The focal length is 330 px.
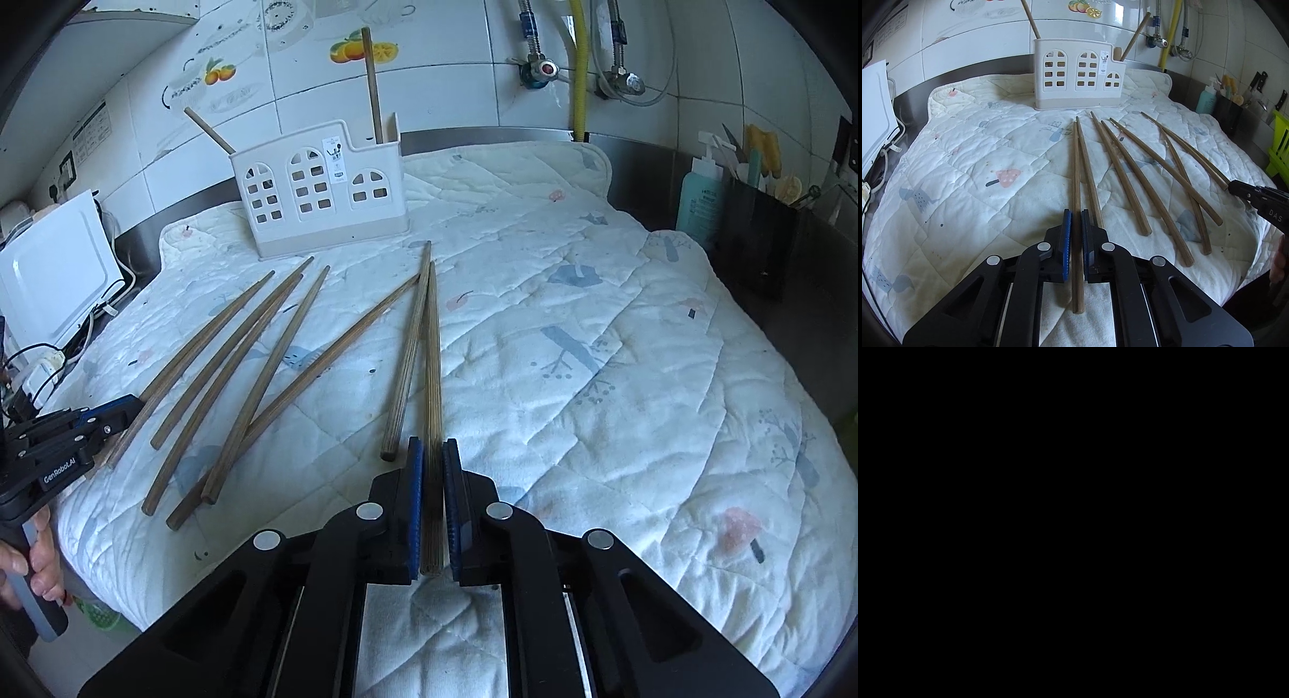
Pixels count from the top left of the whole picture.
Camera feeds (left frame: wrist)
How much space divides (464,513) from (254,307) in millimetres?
262

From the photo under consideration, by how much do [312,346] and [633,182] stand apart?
0.527 meters

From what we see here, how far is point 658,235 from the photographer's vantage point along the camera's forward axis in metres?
0.266

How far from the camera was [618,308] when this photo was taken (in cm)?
19.5

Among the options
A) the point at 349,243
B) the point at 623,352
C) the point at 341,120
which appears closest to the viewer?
the point at 623,352

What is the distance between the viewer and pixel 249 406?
16.4 cm

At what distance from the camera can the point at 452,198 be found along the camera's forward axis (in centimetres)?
42.7

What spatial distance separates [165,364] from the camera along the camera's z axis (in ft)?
0.701

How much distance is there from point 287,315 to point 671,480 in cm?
26.5

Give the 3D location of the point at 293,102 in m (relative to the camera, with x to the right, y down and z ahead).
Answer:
(-0.207, -0.401, 0.353)

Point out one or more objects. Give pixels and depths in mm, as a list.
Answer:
- white utensil holder (321, 188): 303 mm

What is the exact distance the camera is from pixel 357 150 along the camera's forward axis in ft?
0.913

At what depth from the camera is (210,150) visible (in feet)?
1.264

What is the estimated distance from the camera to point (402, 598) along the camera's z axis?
9.0 centimetres

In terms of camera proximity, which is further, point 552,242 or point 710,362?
point 552,242

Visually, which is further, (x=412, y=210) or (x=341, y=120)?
(x=412, y=210)

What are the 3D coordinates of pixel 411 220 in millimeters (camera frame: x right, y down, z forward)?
(-21, -178, 380)

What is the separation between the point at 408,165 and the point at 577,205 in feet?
0.798
